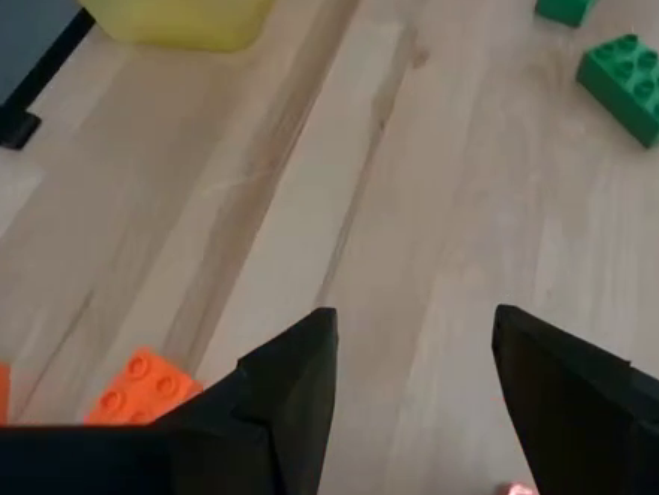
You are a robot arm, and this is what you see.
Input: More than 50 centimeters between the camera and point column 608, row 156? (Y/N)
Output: N
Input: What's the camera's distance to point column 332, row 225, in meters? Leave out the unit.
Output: 0.252
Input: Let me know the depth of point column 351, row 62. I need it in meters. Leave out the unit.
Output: 0.308
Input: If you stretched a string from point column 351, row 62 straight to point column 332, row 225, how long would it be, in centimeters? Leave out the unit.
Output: 12.1
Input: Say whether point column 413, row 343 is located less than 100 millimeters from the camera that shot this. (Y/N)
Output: N
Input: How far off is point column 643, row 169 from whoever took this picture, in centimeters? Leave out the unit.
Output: 23.9
